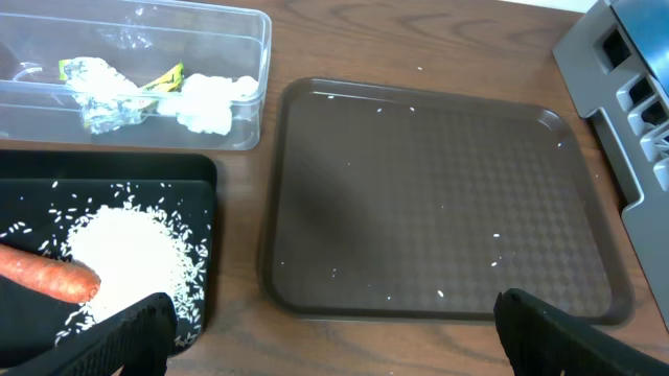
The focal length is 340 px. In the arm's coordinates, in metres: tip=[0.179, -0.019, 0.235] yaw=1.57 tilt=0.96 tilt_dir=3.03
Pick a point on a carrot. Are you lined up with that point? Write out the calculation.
Carrot: pixel (66, 281)
Where the gripper would land, going straight down: (290, 352)
Error right in the image ≈ -0.198 m
Error up in the image ≈ 0.051 m
Image right, in the arm's axes = (cos(yaw), sin(yaw)) = (cos(1.57), sin(1.57)) = (0.001, 1.000)
Image up, in the arm's axes = (-sin(yaw), cos(yaw)) = (-1.000, 0.001)
Move = error right · image right + error up · image up = -0.198 · (0.001, 1.000) + 0.051 · (-1.000, 0.001) = (-0.051, -0.198) m
New position = tip + move = (0.179, -0.019) + (-0.051, -0.198) = (0.128, -0.217) m
Distance to move = √((-0.051)² + (-0.198)²) = 0.204 m
Lined up (within 0.02 m)? 0.204 ≥ 0.02, so no
